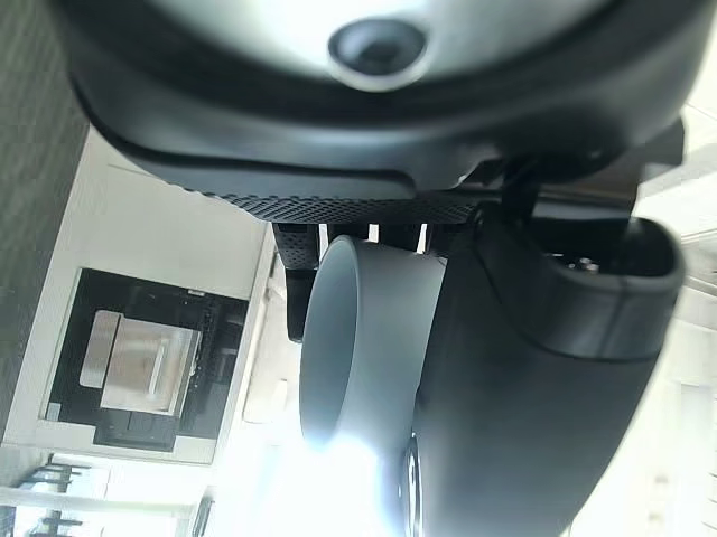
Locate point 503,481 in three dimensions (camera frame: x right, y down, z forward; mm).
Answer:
(23, 36, 62)

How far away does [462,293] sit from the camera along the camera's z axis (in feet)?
0.208

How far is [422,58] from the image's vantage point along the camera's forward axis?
1.75 inches

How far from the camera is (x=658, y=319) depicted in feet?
0.160

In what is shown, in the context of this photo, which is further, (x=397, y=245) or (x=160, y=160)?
(x=397, y=245)

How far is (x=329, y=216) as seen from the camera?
10.7 centimetres

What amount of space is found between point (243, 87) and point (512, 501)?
0.276 ft

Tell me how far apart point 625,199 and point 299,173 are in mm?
54

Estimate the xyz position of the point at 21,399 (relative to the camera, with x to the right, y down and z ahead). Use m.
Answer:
(-1.246, 0.416, 1.180)

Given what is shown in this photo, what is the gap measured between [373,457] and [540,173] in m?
0.080

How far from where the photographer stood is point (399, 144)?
0.172ft

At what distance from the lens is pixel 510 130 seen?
0.162 ft

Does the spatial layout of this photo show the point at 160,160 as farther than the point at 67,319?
No

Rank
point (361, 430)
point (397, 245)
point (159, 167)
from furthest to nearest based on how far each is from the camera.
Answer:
1. point (397, 245)
2. point (361, 430)
3. point (159, 167)

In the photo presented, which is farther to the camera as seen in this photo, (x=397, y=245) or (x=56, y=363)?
(x=56, y=363)

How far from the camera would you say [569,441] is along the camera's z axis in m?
0.056

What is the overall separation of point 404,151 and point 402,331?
0.053 meters

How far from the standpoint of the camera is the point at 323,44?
0.147ft

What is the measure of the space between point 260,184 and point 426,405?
59 mm

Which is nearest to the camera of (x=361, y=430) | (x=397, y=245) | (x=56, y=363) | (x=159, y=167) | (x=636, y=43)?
(x=636, y=43)

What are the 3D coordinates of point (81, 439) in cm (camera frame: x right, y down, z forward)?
(-106.9, 57.2, 122.8)

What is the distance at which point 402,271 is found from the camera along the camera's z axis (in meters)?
0.106

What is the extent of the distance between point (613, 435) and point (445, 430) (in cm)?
2.8
